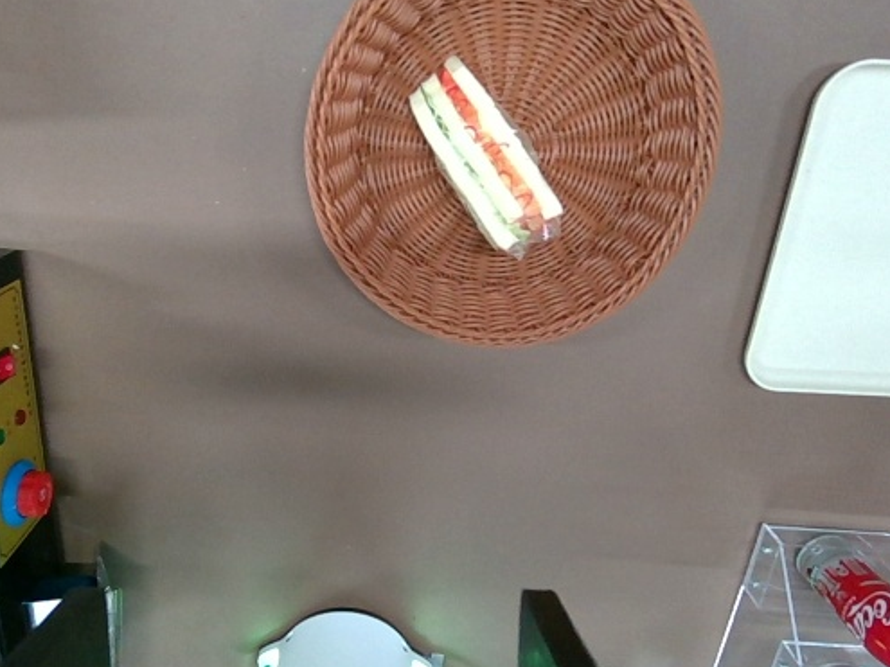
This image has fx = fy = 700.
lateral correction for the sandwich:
right
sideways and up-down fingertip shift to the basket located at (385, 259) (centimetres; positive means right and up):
[+2.6, +7.8]
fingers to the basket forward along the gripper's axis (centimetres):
41.5
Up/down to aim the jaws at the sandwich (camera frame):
up
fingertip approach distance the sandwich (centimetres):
33.1
